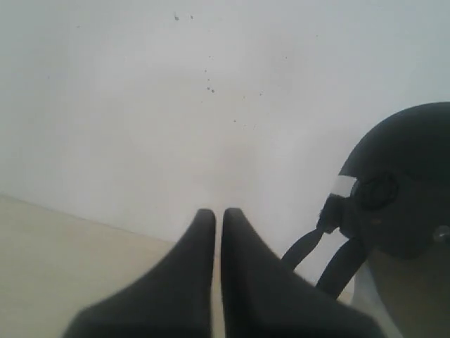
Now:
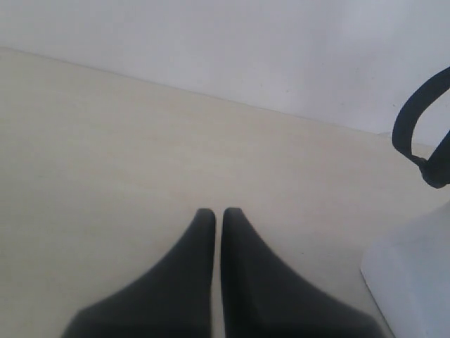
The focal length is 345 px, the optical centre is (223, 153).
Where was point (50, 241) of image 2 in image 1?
out of view
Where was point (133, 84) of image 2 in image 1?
[40, 213]
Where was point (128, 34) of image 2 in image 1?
[45, 166]
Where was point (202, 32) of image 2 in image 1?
[121, 171]
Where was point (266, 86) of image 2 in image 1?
[178, 225]
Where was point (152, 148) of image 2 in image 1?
[47, 290]
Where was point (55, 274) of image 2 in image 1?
out of view
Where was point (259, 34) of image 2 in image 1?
[175, 178]
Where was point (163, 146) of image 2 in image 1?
[59, 287]
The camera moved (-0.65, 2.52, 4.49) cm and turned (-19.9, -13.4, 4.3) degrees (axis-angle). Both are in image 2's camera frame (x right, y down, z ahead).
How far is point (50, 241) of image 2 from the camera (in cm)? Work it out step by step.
Same point in image 1: out of view, so can't triangulate
Depth ~ 33.5 cm
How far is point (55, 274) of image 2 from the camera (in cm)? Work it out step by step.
Same point in image 1: out of view, so can't triangulate
Depth ~ 30.9 cm
